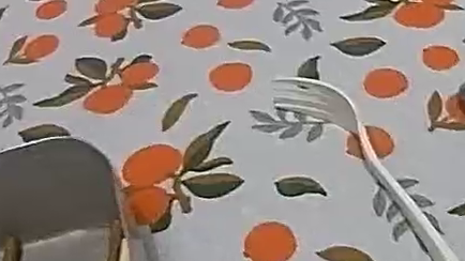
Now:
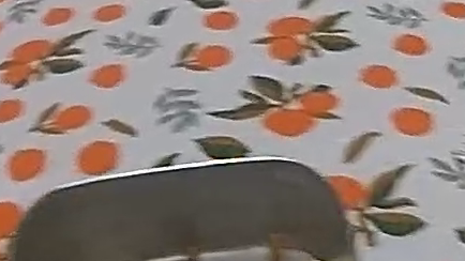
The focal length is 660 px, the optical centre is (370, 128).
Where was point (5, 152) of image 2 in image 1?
out of view
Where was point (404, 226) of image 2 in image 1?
[221, 186]
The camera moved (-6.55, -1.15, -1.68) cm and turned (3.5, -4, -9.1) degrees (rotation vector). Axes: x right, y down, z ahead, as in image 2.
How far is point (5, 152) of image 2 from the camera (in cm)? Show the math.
Match in image 1: out of view, so can't triangulate
Depth ≈ 30.9 cm
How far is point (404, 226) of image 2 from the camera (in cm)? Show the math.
Match in image 1: (221, 186)
Lens distortion: small
With the camera's turn undone = (221, 186) rotated by (-3.5, 4, 9.1) degrees = (257, 205)
Shift in x = 257 - 404 = -147 px
Pixels from centre = 257 - 370 = -113 px
Depth = (focal length * move right - pixels from centre * move ahead) / shift = (660 * (-6.55) - (-113) * (-1.68)) / (-147) = (-4323 - 189.84) / (-147) = -4512.84 / (-147) = 30.7 cm
